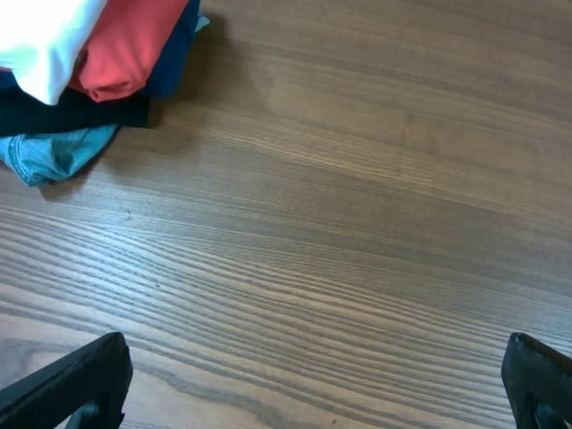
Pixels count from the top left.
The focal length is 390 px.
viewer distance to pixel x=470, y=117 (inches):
17.9
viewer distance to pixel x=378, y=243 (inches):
15.4
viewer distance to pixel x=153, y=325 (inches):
13.9
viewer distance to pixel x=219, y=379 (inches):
13.4
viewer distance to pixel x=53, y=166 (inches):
14.3
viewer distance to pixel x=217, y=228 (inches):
15.3
